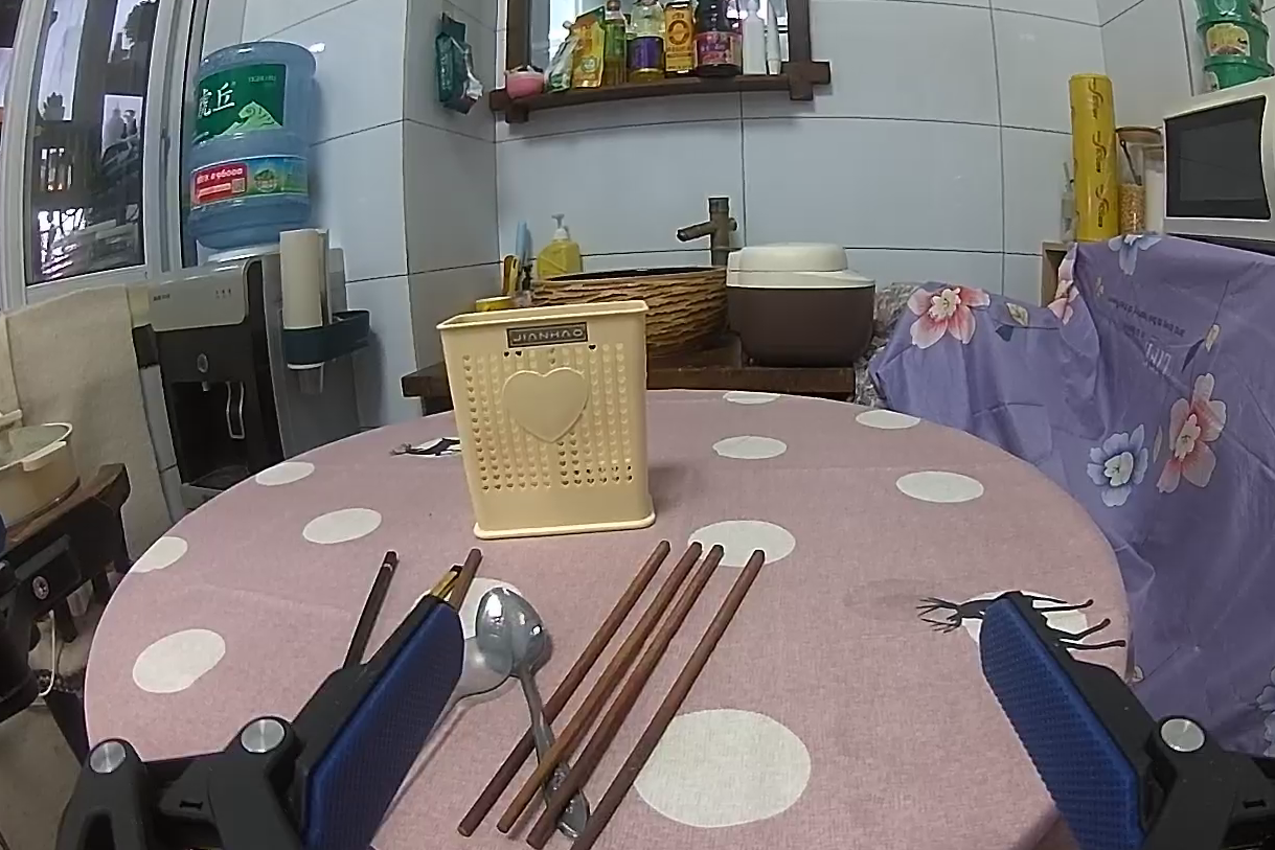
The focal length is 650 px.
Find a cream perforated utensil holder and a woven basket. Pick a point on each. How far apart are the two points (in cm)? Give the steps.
Cream perforated utensil holder: at (547, 385), depth ≈ 41.2 cm
Woven basket: at (686, 299), depth ≈ 105.9 cm
Difference in the image plane ≈ 18.3 cm
Depth difference = 105.9 - 41.2 = 64.7 cm
Distance = √(difference in the image plane² + depth difference²) = √(18.3² + 64.7²) = 67.2 cm
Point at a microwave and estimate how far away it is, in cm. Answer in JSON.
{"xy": [1244, 148], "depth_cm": 65.1}
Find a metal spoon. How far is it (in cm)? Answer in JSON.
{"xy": [511, 639], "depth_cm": 29.1}
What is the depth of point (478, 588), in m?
0.369
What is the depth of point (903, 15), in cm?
121.1
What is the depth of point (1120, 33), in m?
1.064
